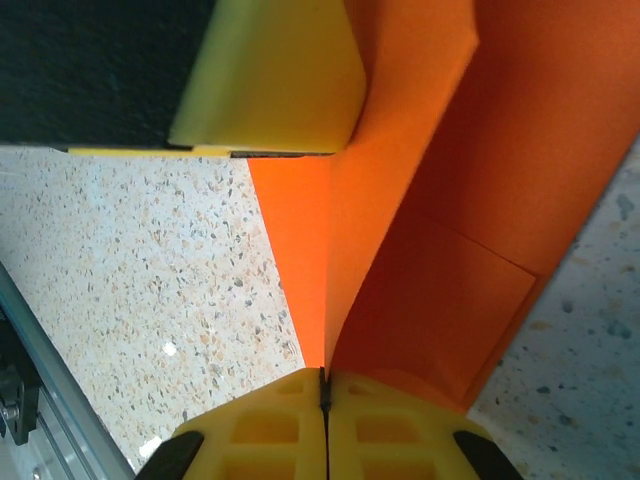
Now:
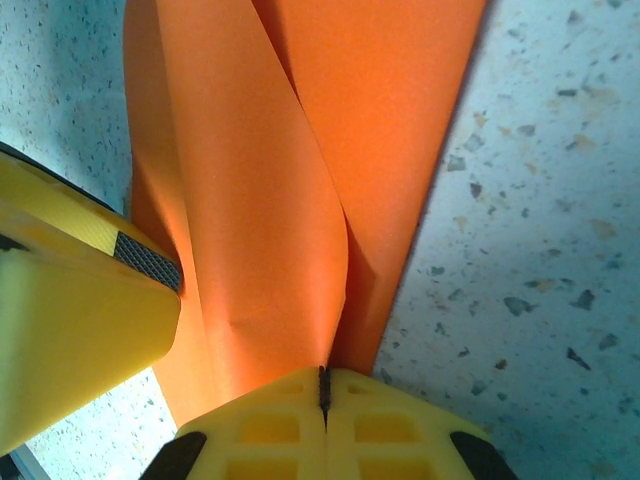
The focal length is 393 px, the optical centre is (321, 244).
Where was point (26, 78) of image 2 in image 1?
out of view
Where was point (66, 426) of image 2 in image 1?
[114, 325]
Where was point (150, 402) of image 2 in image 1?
[238, 283]
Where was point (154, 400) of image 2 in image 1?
[244, 280]
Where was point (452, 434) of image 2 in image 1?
on the gripper
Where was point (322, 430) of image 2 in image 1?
on the gripper
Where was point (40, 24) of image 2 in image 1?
out of view
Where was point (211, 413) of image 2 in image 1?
on the gripper
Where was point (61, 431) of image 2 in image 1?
[106, 331]
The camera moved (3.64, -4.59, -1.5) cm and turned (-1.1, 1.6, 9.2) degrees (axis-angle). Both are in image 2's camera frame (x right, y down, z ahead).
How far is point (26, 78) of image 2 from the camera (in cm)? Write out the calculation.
Same point in image 1: out of view, so can't triangulate
Estimated depth ~ 15.9 cm
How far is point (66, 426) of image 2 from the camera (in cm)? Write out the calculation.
Same point in image 1: (114, 325)
Lens distortion: small
With the camera's turn undone = (114, 325) rotated by (1.1, -1.6, -9.2) degrees = (116, 352)
Disparity in y = 352 - 426 = -74 px
Pixels from centre = 352 - 244 = 108 px
Depth = (focal length * move down - pixels from centre * move ahead) / disparity = (393 * (-4.59) - 108 * (-1.5)) / (-74) = (-1803.87 - (-162)) / (-74) = -1641.87 / (-74) = 22.2 cm
